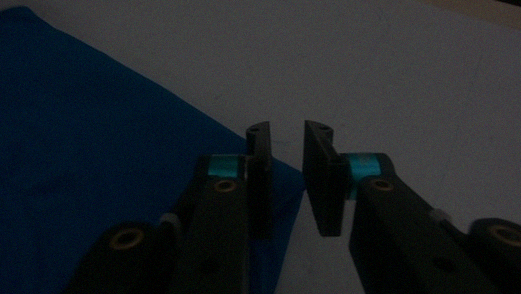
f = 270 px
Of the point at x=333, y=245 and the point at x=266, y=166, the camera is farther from the point at x=333, y=245.
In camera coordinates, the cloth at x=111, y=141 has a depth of 0.164 m.
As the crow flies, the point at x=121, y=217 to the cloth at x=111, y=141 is 0.053 m.
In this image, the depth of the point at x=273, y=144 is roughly 0.164 m.
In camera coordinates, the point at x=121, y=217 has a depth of 0.136 m.
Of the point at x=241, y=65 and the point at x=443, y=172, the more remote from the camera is the point at x=241, y=65.
